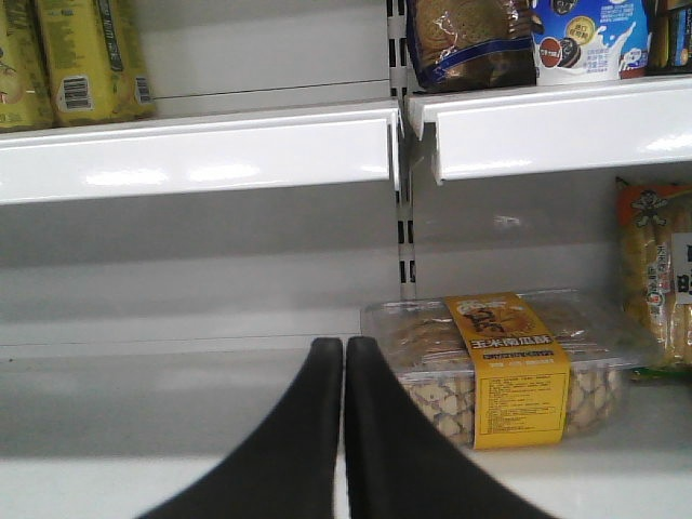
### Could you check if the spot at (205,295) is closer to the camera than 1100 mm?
Yes.

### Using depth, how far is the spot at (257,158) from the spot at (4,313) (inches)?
The distance is about 23.5 in.

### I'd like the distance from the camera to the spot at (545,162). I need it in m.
It's roughly 0.230 m from the lens.

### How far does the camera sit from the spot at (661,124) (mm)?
Around 222 mm.

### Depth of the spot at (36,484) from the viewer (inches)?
Depth: 18.5 in.

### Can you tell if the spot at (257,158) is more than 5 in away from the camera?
Yes.

